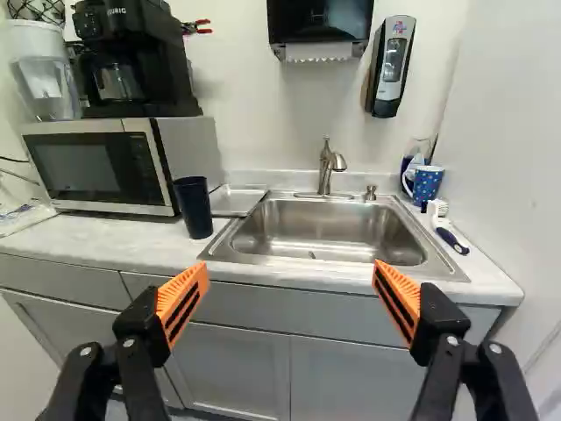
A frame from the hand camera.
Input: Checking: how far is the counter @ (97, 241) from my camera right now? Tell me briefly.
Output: About 586 millimetres.
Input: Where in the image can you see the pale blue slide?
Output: I'd need a view that shows the pale blue slide, and this one doesn't.
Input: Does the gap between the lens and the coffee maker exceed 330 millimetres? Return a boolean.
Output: True
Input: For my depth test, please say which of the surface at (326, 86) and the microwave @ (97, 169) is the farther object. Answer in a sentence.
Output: That would be the surface at (326, 86).
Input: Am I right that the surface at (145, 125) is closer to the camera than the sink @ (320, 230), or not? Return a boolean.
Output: True
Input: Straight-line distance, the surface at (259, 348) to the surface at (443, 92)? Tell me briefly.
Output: Looks like 1074 millimetres.
